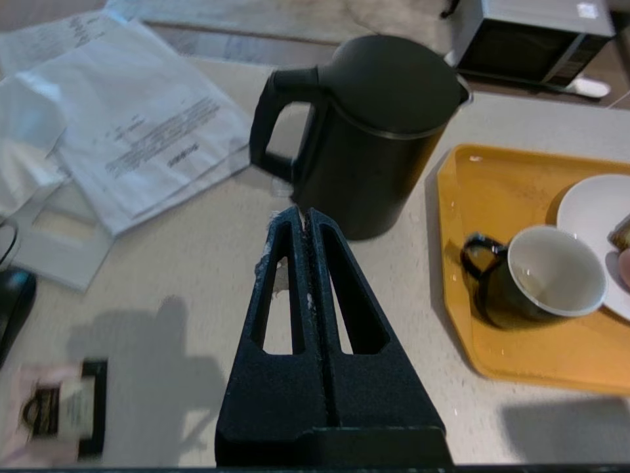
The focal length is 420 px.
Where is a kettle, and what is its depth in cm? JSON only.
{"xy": [386, 94], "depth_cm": 36.1}
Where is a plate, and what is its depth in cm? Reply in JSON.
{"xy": [605, 198], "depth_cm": 53.1}
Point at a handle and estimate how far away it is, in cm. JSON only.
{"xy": [293, 86], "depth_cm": 37.1}
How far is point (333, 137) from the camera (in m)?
0.385
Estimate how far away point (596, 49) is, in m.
1.594
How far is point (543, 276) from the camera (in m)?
0.440
